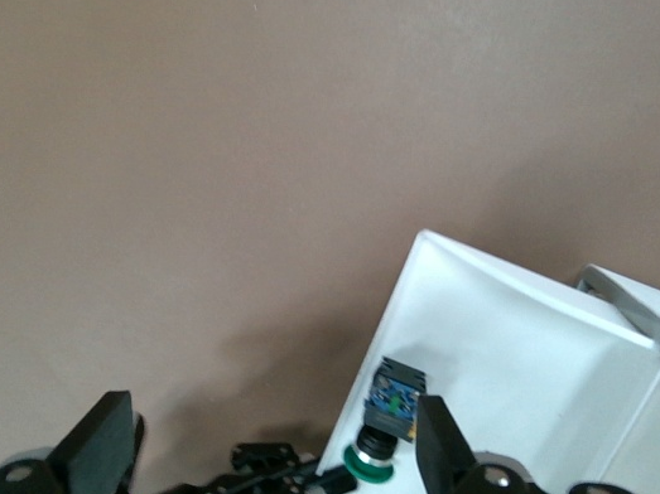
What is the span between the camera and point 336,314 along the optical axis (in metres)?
0.44

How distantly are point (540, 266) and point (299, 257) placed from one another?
197mm

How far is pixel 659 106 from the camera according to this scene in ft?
1.15

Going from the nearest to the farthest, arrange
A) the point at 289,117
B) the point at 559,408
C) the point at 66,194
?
the point at 559,408 → the point at 289,117 → the point at 66,194

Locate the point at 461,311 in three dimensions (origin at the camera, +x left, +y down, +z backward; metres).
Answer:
(-0.090, 0.045, -0.343)

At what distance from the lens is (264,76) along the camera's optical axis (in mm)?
403

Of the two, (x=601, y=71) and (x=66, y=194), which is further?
(x=66, y=194)

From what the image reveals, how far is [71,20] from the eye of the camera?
428 mm

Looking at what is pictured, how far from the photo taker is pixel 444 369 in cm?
35.2

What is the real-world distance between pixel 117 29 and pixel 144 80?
0.165 ft

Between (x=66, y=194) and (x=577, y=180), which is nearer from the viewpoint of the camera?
(x=577, y=180)

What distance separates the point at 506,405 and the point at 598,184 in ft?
0.58

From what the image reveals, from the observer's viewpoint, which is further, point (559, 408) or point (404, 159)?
point (404, 159)

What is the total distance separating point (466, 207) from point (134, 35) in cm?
32.3

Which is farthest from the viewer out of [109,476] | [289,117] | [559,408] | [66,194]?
[66,194]

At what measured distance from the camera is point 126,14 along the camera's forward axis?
1.364 feet

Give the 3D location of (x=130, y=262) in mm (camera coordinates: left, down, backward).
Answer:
(195, 15, -470)

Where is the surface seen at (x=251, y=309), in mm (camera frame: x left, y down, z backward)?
(73, 58, -453)

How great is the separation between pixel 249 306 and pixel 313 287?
0.215ft

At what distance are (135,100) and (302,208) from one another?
7.19 inches

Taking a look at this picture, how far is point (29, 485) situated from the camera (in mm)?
102

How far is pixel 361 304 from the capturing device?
0.43 m

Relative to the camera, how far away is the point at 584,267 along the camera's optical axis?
38.5 centimetres
